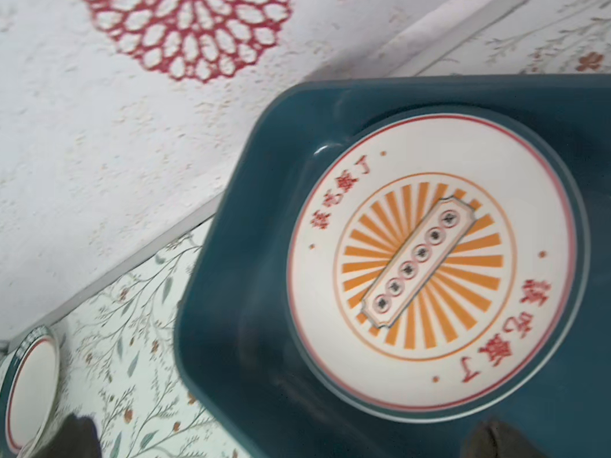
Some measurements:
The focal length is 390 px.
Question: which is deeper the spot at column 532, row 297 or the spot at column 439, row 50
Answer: spot at column 439, row 50

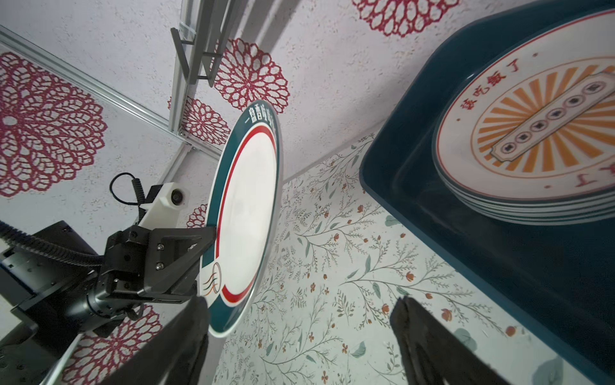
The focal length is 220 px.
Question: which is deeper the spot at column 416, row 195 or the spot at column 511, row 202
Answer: spot at column 416, row 195

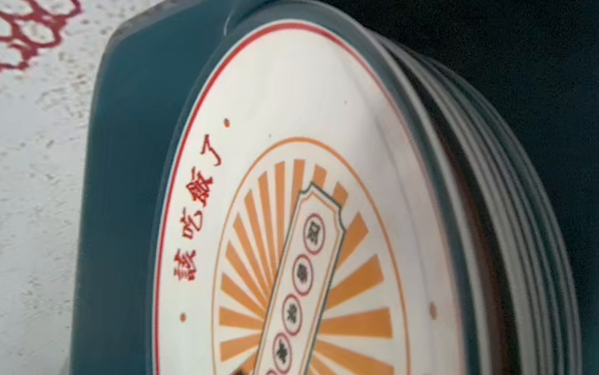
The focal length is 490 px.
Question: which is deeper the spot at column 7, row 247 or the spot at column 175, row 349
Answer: spot at column 7, row 247

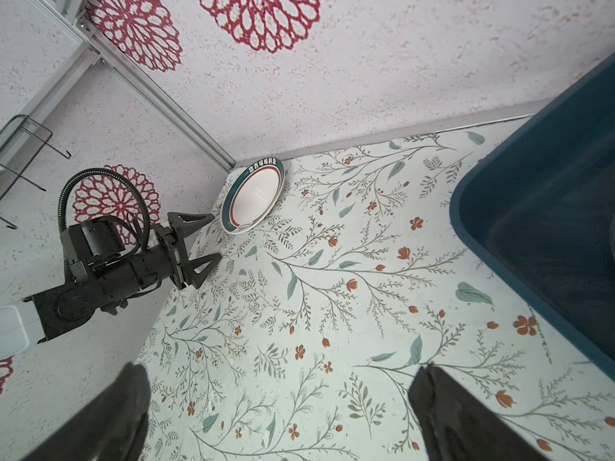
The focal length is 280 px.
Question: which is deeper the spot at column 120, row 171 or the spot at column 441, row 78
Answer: spot at column 120, row 171

